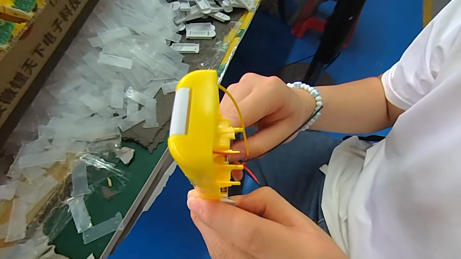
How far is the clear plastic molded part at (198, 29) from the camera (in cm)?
43.7
